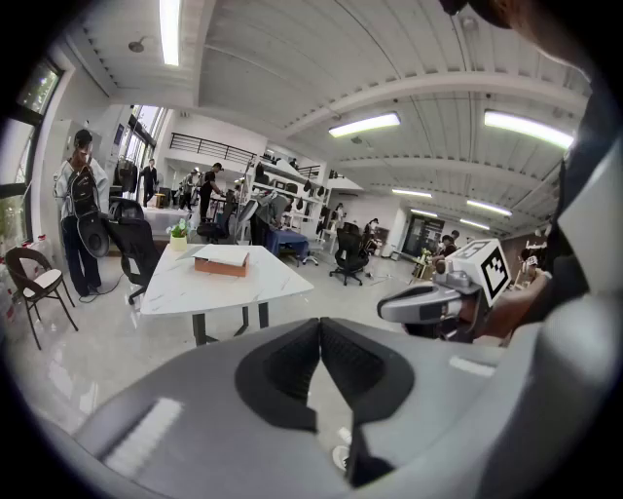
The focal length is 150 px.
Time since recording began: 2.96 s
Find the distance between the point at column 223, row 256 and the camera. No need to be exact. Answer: 0.6 metres
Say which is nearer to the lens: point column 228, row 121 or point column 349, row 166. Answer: point column 228, row 121
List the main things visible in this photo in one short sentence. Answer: A white table, a small potted plant, several chairs, a number of people, ceiling lights and a cube with a black-and-white marker are in view.
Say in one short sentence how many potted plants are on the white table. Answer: There is one potted plant on the white table.
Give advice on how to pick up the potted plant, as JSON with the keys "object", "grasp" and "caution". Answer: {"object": "potted plant", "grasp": "hold the pot by its sides", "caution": "keep it upright and avoid squeezing the leaves"}
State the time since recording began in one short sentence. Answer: The time since recording began is 2.96 s.
